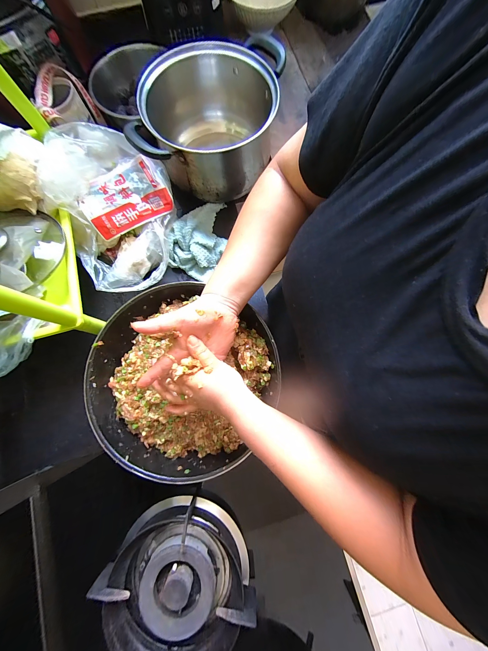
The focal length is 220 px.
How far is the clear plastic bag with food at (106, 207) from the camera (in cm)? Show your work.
Endpoints: (66, 123), (158, 282)
True span ≈ 34.6 cm
Span in the image = sqrt((158 - 66)^2 + (282 - 123)^2) = 184 px
Depth = focal length * true span / span in the image = 220 * 34.6 / 184 = 41.4 cm
